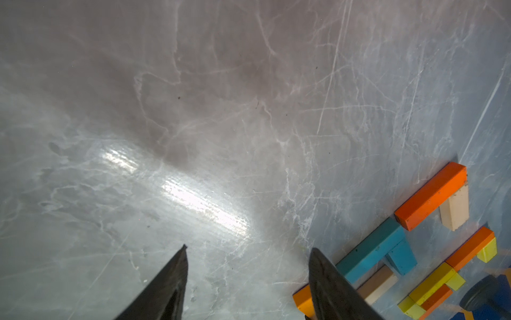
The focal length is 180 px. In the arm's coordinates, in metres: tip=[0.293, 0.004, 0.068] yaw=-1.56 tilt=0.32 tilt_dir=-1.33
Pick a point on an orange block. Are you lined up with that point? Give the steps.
Orange block: pixel (449, 179)
Where the gripper would land: (229, 197)
Offset right in the image: about 0.255 m
Offset up in the image: about -0.021 m (measured parallel to the ground, though from here the point appears above the landing spot)
Image right, in the arm's axes = (cos(yaw), sin(yaw)) = (cos(-1.56), sin(-1.56)) = (0.011, -1.000)
Image up, in the arm's axes = (-sin(yaw), cos(yaw)) = (1.000, 0.011)
Move = offset right * image right + offset up * image up = 0.255 * (0.011, -1.000) + (-0.021) * (1.000, 0.011) = (-0.018, -0.255) m
Target = tip + move = (0.293, 0.004) + (-0.018, -0.255) = (0.275, -0.251) m
Length of the move = sqrt((-0.018)^2 + (-0.255)^2) = 0.256 m
Lined up (within 0.02 m)? 0.256 >= 0.02, so no
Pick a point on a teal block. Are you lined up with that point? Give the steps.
Teal block: pixel (387, 236)
Where the gripper would land: (229, 197)
Offset right in the image: about 0.184 m
Offset up in the image: about -0.081 m
Image right, in the arm's axes = (cos(yaw), sin(yaw)) = (cos(-1.56), sin(-1.56)) = (0.011, -1.000)
Image up, in the arm's axes = (-sin(yaw), cos(yaw)) = (1.000, 0.011)
Move = offset right * image right + offset up * image up = 0.184 * (0.011, -1.000) + (-0.081) * (1.000, 0.011) = (-0.079, -0.185) m
Target = tip + move = (0.293, 0.004) + (-0.079, -0.185) = (0.214, -0.181) m
Length of the move = sqrt((-0.079)^2 + (-0.185)^2) = 0.201 m
Lined up (within 0.02 m)? 0.201 >= 0.02, so no
